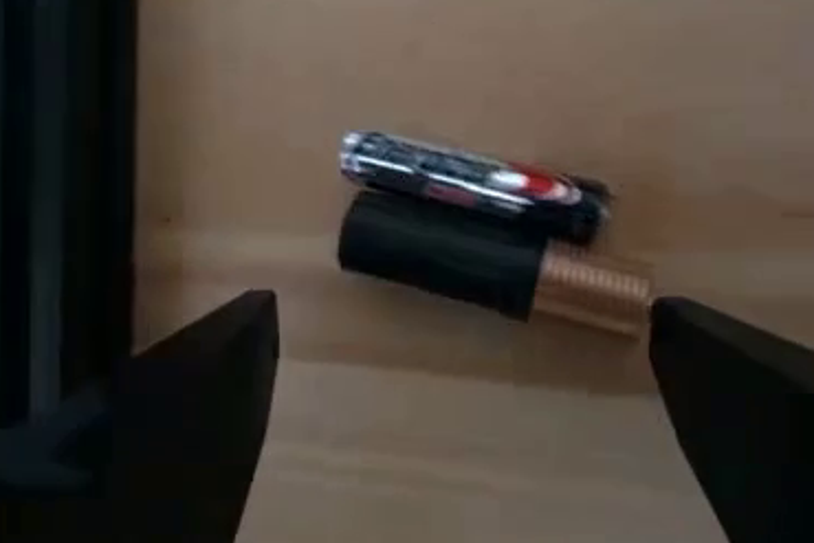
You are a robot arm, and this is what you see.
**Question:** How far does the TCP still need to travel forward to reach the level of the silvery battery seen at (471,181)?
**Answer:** 12 mm

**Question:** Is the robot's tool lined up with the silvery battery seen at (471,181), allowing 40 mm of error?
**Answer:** yes

